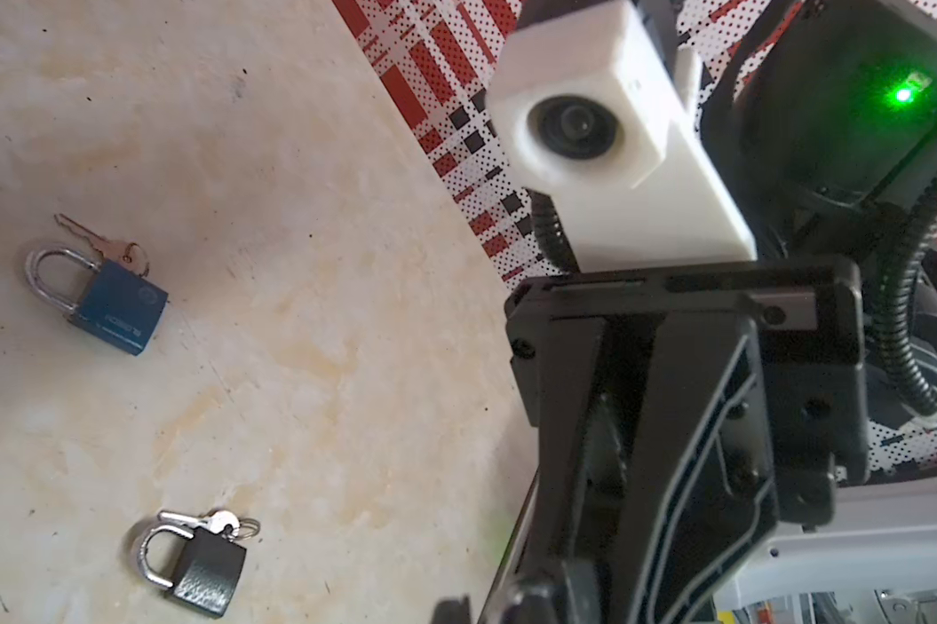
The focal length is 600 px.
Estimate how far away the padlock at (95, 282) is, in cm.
28.3
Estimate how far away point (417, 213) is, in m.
0.581
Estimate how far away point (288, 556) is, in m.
0.336
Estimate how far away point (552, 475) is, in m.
0.141
